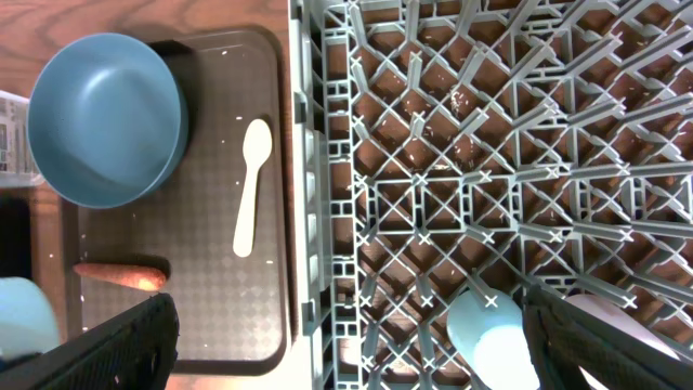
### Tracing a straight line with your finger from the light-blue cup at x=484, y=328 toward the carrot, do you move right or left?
Left.

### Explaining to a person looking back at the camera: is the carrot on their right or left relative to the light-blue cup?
Right.

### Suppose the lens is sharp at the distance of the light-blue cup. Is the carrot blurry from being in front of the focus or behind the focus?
Behind the focus.

